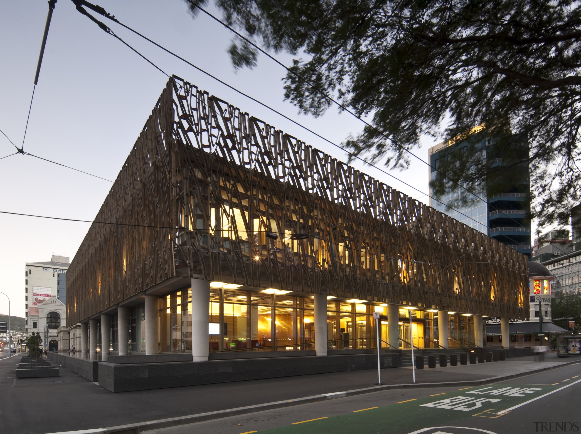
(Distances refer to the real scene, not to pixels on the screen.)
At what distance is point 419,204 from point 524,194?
33.2m

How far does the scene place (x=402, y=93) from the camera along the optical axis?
825cm

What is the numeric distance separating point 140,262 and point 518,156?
76.6 feet

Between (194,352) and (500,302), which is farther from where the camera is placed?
(500,302)

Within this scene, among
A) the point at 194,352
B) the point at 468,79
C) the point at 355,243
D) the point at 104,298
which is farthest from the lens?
the point at 104,298

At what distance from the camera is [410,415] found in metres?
11.6

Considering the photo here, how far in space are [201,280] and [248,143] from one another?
821 cm

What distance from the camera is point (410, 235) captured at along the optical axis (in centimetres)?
3800

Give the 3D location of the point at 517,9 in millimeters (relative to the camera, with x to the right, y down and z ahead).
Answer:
(3550, -3245, 7141)

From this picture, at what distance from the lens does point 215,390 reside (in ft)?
55.0

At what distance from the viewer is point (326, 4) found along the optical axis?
289 inches

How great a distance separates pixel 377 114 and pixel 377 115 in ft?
0.09

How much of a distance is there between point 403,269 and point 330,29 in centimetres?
3035

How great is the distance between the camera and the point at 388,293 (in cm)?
3381

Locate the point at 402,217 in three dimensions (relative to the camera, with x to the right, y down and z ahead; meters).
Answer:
(9.35, 0.01, 37.94)

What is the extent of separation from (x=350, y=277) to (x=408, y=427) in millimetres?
20078

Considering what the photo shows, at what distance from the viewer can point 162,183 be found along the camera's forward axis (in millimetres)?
23859

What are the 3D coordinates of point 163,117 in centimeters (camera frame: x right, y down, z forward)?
(-651, -515, 2348)

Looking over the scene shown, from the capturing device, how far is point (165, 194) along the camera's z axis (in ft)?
75.9

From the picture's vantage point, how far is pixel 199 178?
2258cm

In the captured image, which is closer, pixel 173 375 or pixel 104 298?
pixel 173 375

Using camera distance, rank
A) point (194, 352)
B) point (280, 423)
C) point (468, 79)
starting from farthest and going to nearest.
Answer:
1. point (194, 352)
2. point (280, 423)
3. point (468, 79)

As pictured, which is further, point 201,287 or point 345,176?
point 345,176
